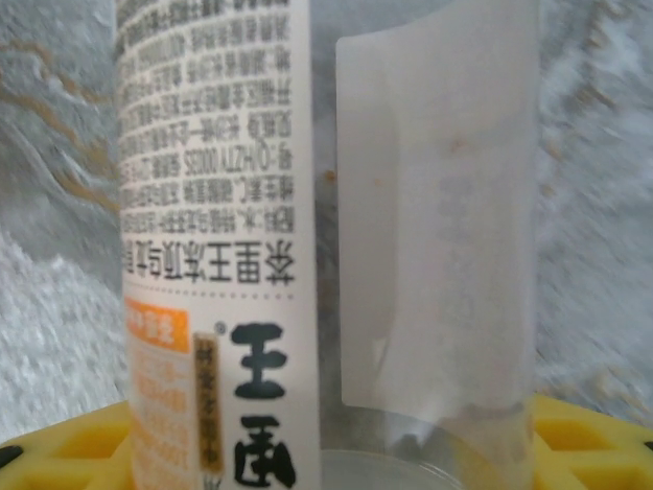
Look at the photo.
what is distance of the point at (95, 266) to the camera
0.095 m

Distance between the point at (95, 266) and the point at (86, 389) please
0.029 m

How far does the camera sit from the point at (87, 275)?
0.095 m

